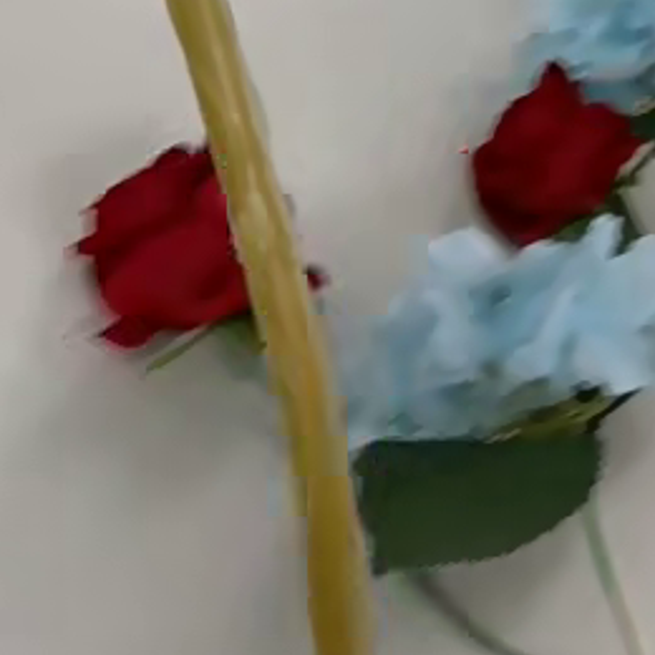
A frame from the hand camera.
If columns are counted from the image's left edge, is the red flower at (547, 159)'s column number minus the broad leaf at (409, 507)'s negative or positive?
positive
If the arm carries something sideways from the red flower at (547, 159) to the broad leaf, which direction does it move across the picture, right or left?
left
